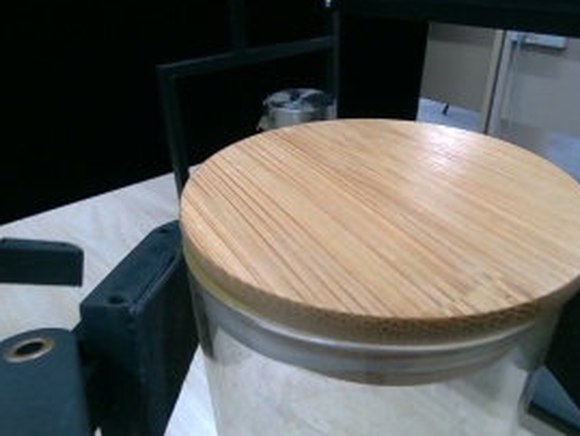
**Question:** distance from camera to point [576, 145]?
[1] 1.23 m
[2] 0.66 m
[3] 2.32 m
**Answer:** [3]

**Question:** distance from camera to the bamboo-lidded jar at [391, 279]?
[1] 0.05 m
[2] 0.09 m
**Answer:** [1]

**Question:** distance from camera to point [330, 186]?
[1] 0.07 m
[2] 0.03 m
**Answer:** [1]

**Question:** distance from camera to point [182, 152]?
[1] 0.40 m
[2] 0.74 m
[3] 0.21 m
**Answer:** [1]

